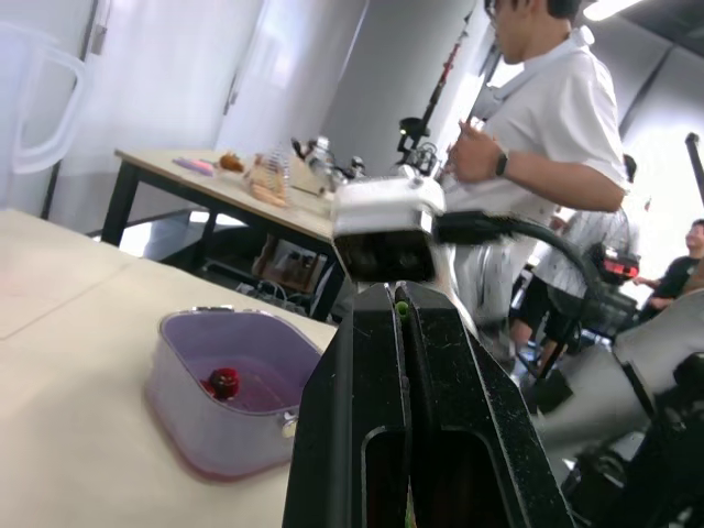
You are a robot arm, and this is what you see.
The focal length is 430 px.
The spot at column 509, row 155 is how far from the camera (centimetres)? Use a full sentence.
The spot at column 509, row 155 lies at roughly 88.8 centimetres from the camera.
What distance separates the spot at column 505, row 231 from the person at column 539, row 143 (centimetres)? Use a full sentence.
The actual distance between the spot at column 505, row 231 and the person at column 539, row 143 is close to 87.1 centimetres.
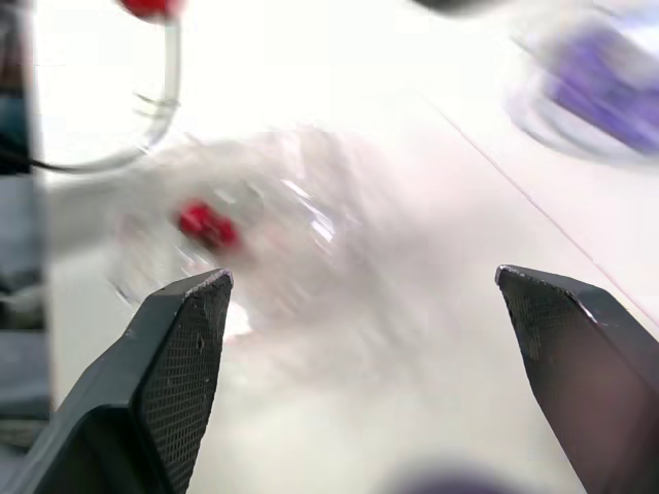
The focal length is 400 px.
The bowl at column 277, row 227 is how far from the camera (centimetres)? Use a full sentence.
The bowl at column 277, row 227 lies at roughly 33.4 centimetres from the camera.
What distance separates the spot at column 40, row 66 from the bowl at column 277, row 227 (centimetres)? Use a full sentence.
The actual distance between the spot at column 40, row 66 and the bowl at column 277, row 227 is close to 39.3 centimetres.
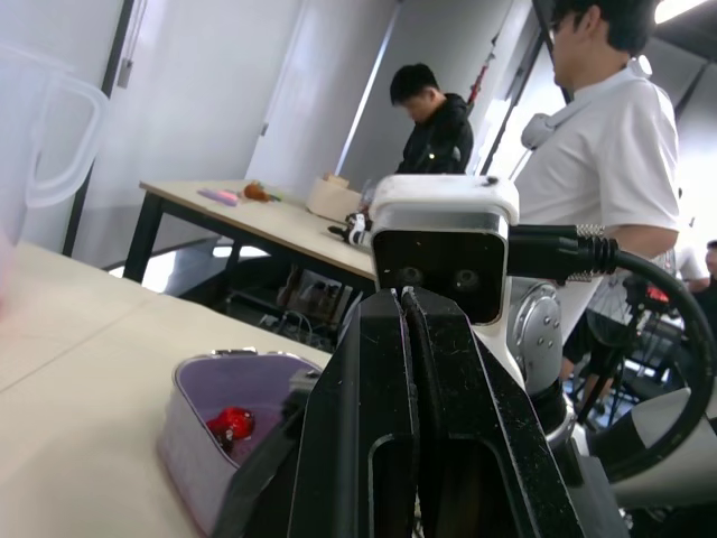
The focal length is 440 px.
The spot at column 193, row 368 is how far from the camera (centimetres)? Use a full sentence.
The spot at column 193, row 368 lies at roughly 37.1 centimetres from the camera.
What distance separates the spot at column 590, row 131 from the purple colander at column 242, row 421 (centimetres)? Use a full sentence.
The actual distance between the spot at column 590, row 131 and the purple colander at column 242, row 421 is close to 84.9 centimetres.
